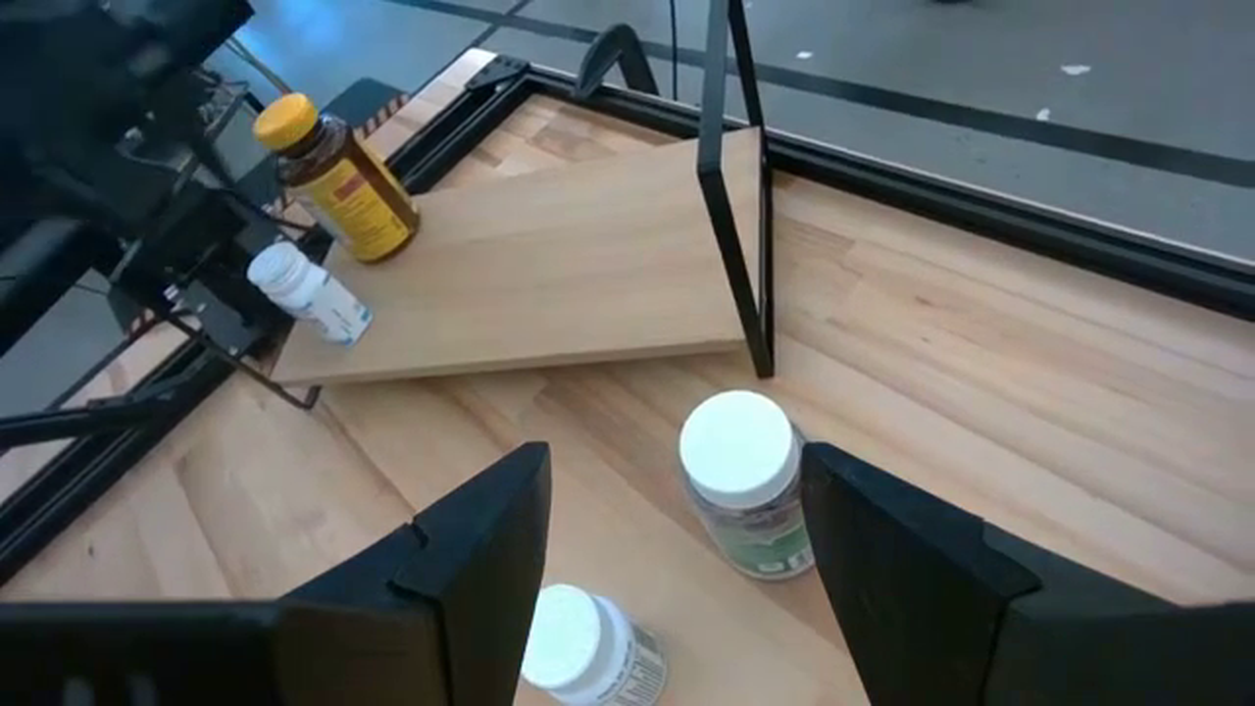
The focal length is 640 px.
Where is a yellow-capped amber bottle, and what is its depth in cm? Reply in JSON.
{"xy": [338, 179], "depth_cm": 49.2}
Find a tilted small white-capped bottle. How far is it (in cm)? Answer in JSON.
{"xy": [310, 293], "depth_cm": 47.0}
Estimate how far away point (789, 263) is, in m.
0.468
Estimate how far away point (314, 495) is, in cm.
50.0
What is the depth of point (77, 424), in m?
0.552
